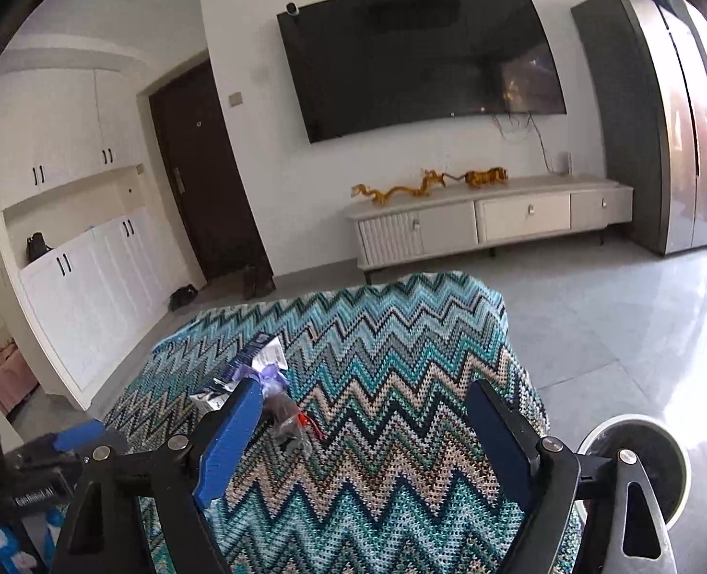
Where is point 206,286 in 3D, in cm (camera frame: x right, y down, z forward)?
(-137.9, -2.1, 254.0)

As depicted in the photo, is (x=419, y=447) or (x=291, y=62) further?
(x=291, y=62)

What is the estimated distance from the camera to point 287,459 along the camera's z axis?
0.785 feet

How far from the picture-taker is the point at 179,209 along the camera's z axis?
2376 millimetres

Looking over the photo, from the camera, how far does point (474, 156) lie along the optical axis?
149.9 centimetres

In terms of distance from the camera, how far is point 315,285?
1.76 metres

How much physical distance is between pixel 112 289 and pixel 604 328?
285.9cm

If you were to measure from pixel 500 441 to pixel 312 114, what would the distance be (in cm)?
167.8

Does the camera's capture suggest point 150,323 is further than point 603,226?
Yes

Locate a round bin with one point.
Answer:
(646, 461)

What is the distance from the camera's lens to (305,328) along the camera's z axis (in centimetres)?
44.6

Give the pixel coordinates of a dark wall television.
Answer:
(421,59)

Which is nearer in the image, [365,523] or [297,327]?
[365,523]

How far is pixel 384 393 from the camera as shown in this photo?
29.0 cm

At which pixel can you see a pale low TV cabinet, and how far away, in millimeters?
(493, 226), 1391 millimeters

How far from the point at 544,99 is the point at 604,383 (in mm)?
1607

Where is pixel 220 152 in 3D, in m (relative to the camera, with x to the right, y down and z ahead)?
(-1.124, -1.149, 2.146)

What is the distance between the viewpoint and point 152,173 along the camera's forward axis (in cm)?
207.4

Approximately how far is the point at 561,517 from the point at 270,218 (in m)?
1.88

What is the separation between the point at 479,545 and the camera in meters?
0.13
